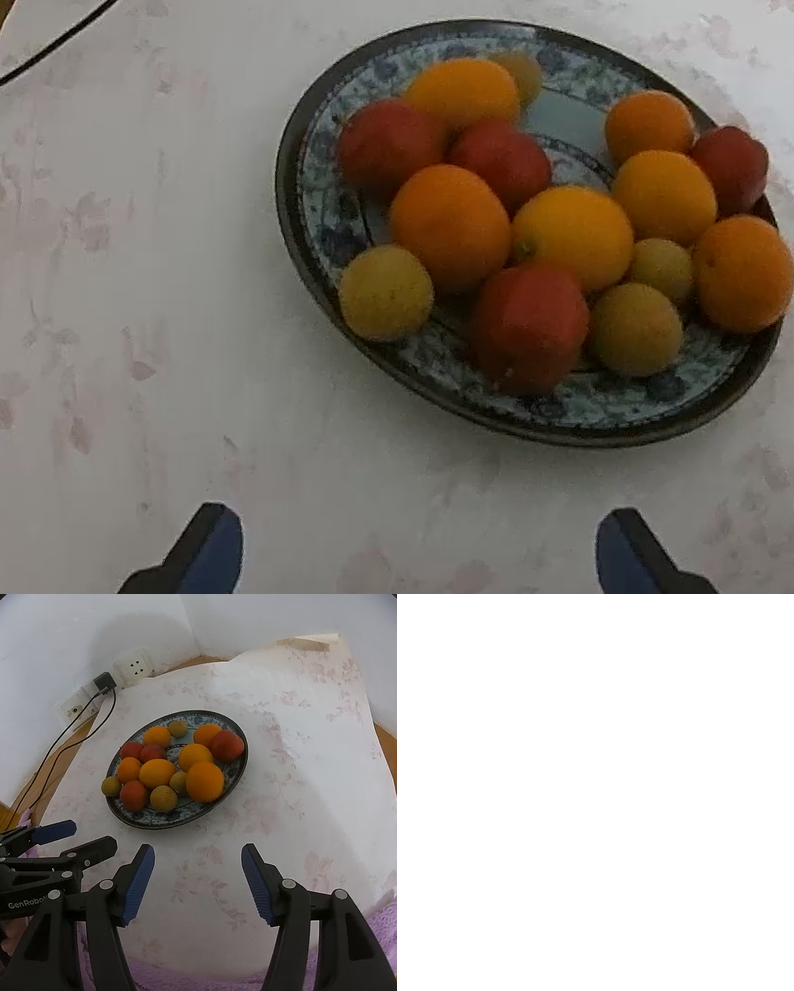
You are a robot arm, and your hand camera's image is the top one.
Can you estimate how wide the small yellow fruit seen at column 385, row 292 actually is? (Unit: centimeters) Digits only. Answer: 2.3
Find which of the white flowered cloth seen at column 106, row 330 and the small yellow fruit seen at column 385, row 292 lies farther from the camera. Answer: white flowered cloth
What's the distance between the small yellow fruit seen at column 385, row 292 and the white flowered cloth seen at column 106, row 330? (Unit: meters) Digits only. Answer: 0.089
